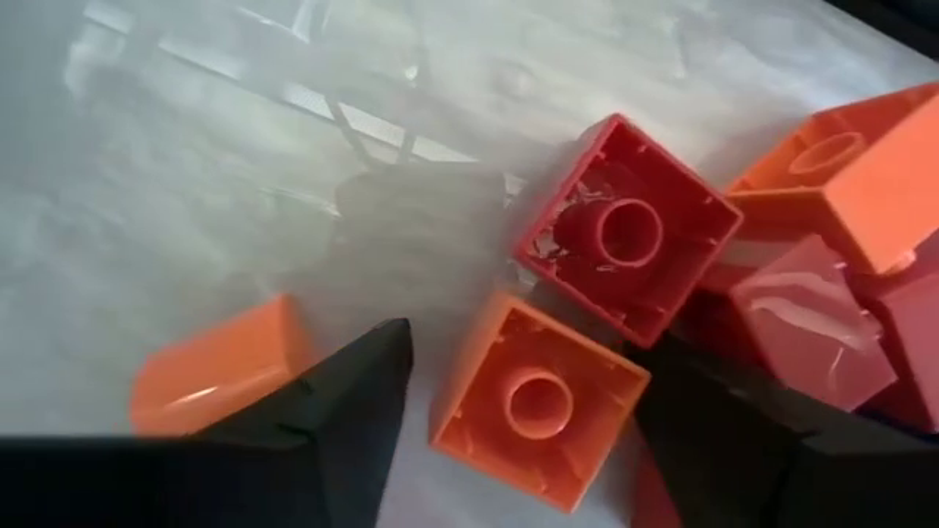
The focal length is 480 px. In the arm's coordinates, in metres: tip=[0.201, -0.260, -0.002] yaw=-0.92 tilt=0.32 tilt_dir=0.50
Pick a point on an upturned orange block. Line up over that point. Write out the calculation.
Upturned orange block: at (539, 399)
Going straight down, the gripper lands at: (515, 344)
Gap right in the image ≈ 0.001 m
Gap up in the image ≈ -0.005 m
Image right, in the arm's axes = (cos(yaw), sin(yaw)) = (cos(-0.92), sin(-0.92)) = (0.606, -0.796)
Image up, in the arm's axes = (-sin(yaw), cos(yaw)) = (0.796, 0.606)
Move = gap right × image right + gap up × image up = 0.001 × (0.606, -0.796) + (-0.005) × (0.796, 0.606) = (-0.003, -0.004) m
New position = tip + move = (0.201, -0.260) + (-0.003, -0.004) = (0.198, -0.264) m
Length of the move = √((-0.003)² + (-0.004)²) = 0.005 m
Lined up to begin with (within 0.02 m)? 0.005 < 0.02, so yes
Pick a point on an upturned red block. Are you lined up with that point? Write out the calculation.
Upturned red block: at (630, 226)
Going straight down, the gripper lands at: (515, 344)
Gap right in the image ≈ 0.019 m
Gap up in the image ≈ 0.027 m
Image right, in the arm's axes = (cos(yaw), sin(yaw)) = (cos(-0.92), sin(-0.92)) = (0.606, -0.796)
Image up, in the arm's axes = (-sin(yaw), cos(yaw)) = (0.796, 0.606)
Move = gap right × image right + gap up × image up = 0.019 × (0.606, -0.796) + 0.027 × (0.796, 0.606) = (0.033, 0.001) m
New position = tip + move = (0.201, -0.260) + (0.033, 0.001) = (0.234, -0.259) m
Length of the move = √(0.033² + 0.001²) = 0.033 m
Lined up (within 0.02 m)? 0.033 ≥ 0.02, so no
